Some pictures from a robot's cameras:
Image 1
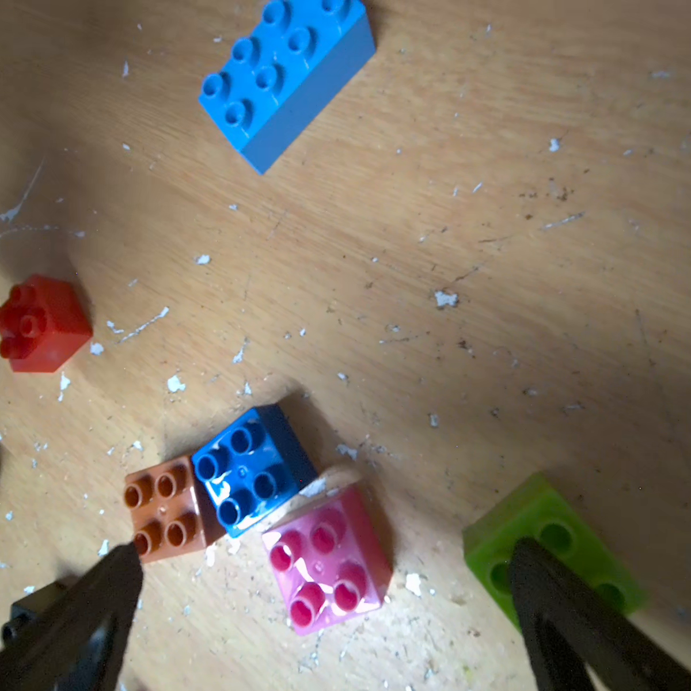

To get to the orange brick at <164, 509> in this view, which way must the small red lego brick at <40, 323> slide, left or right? right
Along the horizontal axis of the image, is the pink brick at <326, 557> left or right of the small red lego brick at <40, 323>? right
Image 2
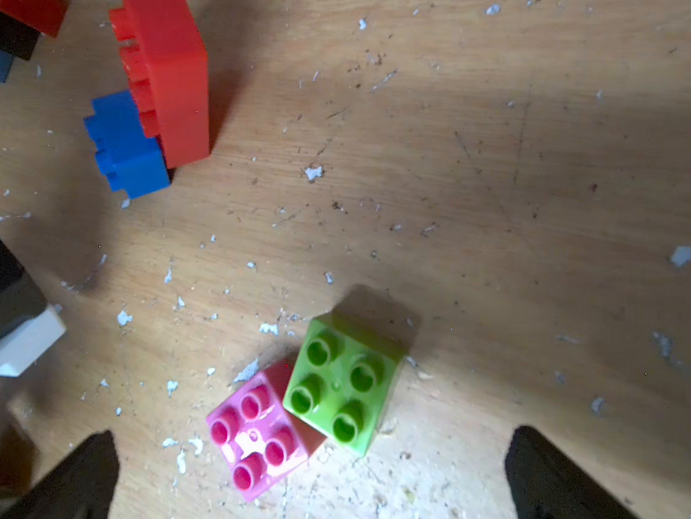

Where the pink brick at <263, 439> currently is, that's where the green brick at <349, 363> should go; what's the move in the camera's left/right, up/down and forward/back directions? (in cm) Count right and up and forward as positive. (-2.9, -2.9, 1.1)
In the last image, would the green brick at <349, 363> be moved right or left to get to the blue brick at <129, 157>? left
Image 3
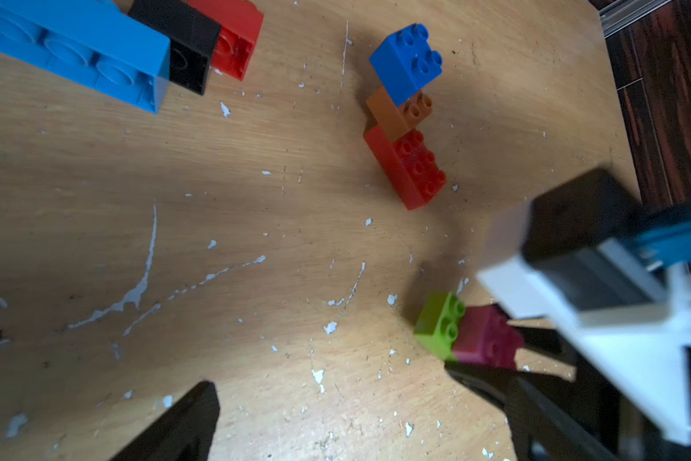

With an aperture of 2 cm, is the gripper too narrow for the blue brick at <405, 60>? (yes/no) yes
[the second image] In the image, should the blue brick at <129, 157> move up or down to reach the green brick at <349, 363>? down
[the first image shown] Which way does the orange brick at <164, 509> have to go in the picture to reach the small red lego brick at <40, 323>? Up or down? up
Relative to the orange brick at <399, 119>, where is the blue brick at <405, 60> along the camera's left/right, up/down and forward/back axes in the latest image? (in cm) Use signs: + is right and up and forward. (0.0, 2.5, -1.9)
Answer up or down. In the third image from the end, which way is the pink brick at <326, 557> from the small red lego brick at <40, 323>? down
